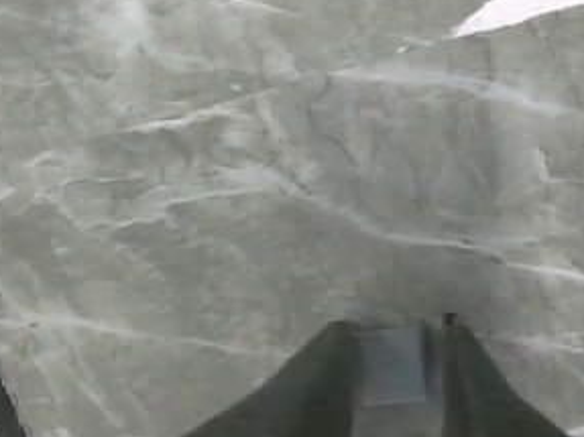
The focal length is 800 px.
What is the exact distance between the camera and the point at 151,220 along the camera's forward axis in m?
0.153

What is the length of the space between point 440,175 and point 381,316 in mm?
29

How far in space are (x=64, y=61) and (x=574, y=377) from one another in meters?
0.109

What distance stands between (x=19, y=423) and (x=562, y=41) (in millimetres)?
128

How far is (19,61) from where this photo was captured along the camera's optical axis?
0.150 metres

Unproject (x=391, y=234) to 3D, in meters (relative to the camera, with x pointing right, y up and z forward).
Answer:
(0.018, -0.003, 0.145)

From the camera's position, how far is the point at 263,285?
152mm

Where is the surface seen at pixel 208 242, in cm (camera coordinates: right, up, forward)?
(-1.5, -0.5, 15.2)

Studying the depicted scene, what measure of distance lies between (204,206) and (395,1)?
0.050m

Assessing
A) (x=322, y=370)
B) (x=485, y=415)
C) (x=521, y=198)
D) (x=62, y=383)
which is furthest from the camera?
(x=62, y=383)

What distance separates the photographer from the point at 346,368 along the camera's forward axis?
0.460 feet

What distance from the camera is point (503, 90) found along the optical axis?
5.30 inches

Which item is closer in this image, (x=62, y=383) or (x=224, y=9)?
(x=224, y=9)

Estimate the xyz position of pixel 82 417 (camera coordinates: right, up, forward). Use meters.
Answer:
(-0.041, -0.040, 0.166)

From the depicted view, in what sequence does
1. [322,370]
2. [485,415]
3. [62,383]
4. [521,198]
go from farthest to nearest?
[62,383], [521,198], [322,370], [485,415]

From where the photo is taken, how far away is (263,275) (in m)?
0.151

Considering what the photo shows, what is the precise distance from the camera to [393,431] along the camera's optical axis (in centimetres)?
15.5

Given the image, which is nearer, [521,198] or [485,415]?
[485,415]

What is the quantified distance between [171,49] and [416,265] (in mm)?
57

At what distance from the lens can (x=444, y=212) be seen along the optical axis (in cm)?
14.2

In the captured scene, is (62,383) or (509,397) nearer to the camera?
(509,397)

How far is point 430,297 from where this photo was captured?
0.147 metres
